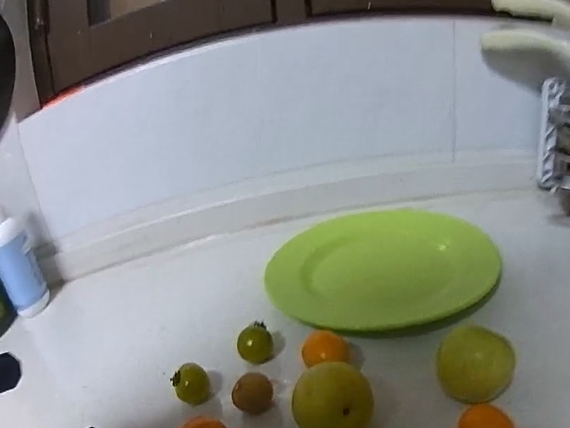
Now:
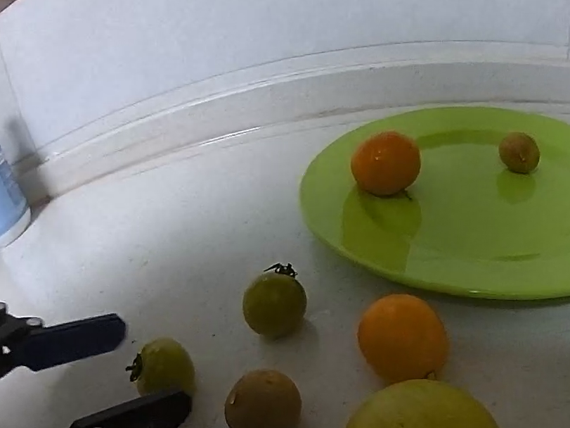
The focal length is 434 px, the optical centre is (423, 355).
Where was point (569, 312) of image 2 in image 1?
[428, 335]
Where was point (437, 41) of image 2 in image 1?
[354, 159]
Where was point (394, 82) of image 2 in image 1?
[325, 193]
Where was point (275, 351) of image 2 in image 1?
[256, 370]
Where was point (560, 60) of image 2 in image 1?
[448, 161]
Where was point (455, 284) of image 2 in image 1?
[356, 324]
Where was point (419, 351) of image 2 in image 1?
[334, 356]
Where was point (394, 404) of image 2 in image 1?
[317, 369]
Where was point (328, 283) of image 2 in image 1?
[285, 333]
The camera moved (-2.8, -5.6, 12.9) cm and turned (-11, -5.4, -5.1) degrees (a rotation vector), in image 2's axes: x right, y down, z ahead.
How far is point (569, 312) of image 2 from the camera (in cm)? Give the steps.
In image 1: (428, 335)
Lens distortion: too large to triangulate
Depth ~ 19.0 cm
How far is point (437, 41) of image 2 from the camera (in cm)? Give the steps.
In image 1: (354, 159)
Lens distortion: too large to triangulate
Depth ~ 32.4 cm
